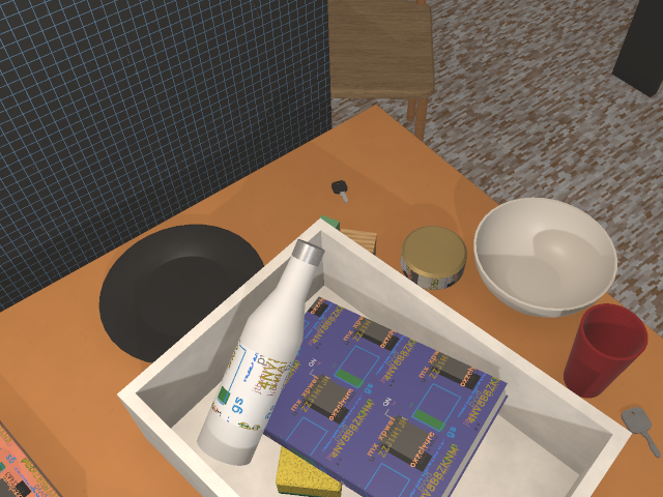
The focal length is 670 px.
viewer distance to the surface at (40, 485) = 70.4cm
camera depth of the bowl @ (544, 257) = 90.0cm
closer: the bottle @ (260, 363) or the can @ (433, 257) = the bottle
camera-to-surface at (492, 479) distance = 72.9cm
the cup @ (609, 339) z distance from camera = 76.2cm
the surface at (272, 485) camera distance = 73.2cm
less depth (the surface at (365, 378) vs the surface at (464, 60)) = the surface at (365, 378)
camera depth of the surface at (614, 430) = 63.8cm
